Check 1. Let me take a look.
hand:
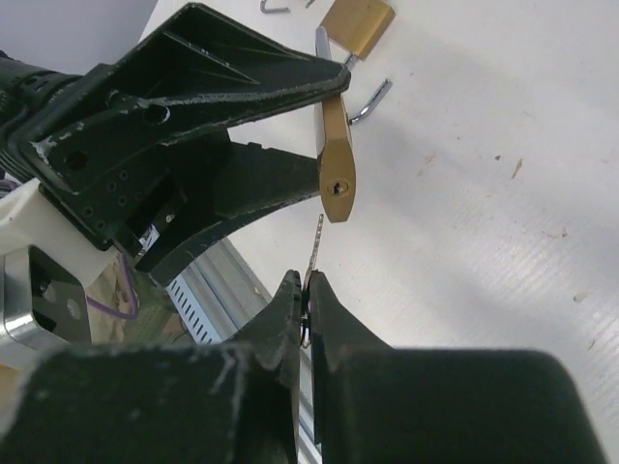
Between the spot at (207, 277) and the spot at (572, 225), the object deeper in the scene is the spot at (207, 277).
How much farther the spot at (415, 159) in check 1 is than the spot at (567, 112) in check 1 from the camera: 6.1 cm.
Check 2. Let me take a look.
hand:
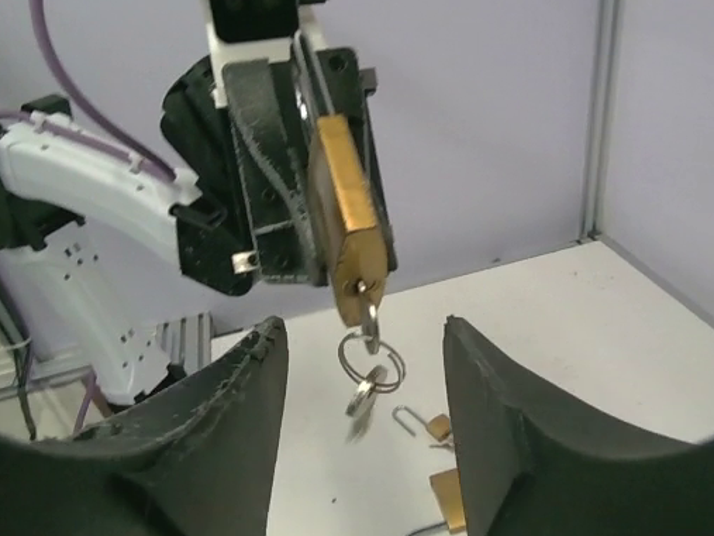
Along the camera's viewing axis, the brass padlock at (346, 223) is 14.8 cm out.
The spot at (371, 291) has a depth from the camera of 16.8 cm.
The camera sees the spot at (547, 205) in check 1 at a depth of 26.2 cm.
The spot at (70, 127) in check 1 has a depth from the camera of 12.7 cm.
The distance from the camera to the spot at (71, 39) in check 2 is 69.1 cm.
